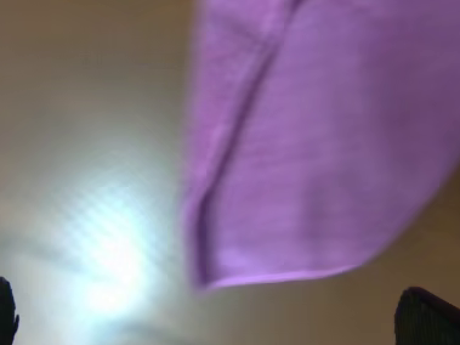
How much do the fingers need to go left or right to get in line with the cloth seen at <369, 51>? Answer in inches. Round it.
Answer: Just about 4 in right.
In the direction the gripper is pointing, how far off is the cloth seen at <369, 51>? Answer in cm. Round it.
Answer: About 15 cm.
